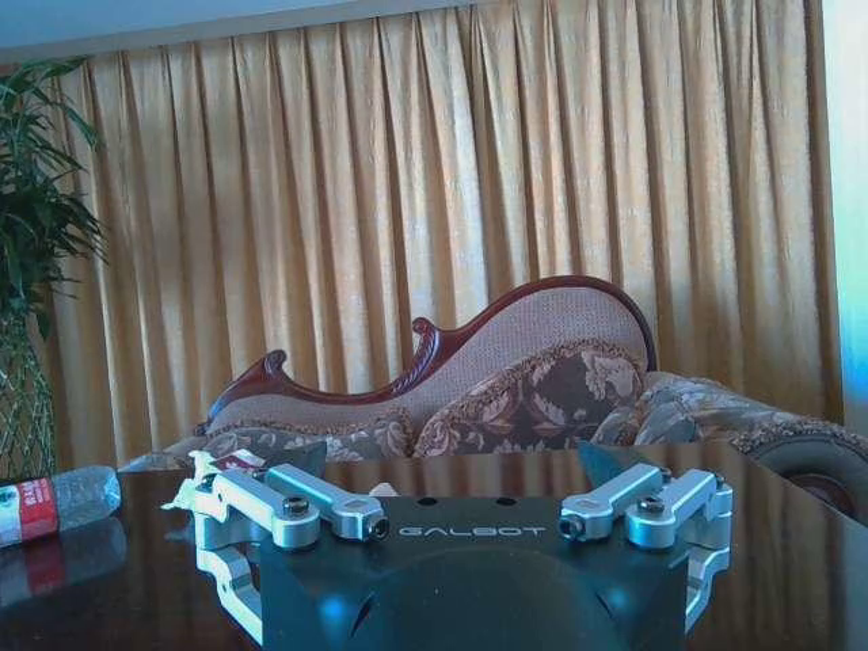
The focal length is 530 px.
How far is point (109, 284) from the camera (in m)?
2.585
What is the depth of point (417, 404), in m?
1.887
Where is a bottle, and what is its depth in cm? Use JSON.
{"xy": [68, 501], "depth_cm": 57.4}
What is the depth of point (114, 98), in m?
2.525
